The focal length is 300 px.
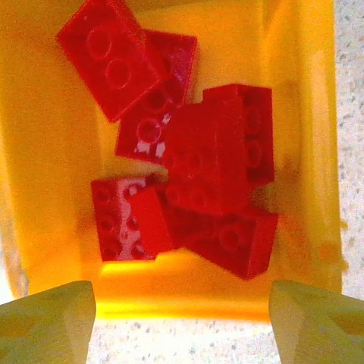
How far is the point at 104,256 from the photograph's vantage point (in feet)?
0.539

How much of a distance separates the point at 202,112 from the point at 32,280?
0.096 m

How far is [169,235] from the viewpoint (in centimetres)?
13.7

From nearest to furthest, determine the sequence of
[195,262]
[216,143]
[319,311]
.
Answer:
[319,311] → [216,143] → [195,262]

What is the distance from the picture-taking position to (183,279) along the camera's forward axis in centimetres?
15.8

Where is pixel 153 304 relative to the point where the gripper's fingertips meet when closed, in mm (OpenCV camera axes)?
(-14, 26, 55)

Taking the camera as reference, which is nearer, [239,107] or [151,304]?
[239,107]

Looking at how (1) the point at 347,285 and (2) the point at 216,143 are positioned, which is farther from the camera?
(1) the point at 347,285

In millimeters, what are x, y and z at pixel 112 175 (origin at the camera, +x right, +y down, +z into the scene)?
(-42, -4, 175)

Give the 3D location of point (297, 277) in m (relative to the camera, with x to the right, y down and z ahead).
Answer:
(0.048, 0.040, 0.123)

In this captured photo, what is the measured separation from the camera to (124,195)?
0.157 metres

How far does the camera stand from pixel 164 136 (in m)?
0.142

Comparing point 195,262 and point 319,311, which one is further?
point 195,262

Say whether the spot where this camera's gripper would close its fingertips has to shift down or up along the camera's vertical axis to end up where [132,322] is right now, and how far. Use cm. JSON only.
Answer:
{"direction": "down", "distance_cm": 6.0}

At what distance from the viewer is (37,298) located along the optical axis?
0.249 ft

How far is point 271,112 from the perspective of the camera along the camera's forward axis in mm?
141

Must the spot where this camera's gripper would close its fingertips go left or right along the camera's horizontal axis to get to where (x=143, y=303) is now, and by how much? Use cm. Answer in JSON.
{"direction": "left", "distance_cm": 1.9}

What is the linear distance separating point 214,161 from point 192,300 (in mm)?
71

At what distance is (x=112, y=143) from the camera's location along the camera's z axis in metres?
0.173

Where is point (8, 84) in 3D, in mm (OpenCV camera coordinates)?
(-64, -36, 108)

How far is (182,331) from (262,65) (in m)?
0.168

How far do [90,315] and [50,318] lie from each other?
25 millimetres

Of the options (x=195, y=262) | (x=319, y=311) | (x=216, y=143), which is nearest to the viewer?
(x=319, y=311)

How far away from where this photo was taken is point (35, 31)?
120mm

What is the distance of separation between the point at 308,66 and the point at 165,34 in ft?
0.228

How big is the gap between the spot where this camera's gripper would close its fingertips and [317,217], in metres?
0.051
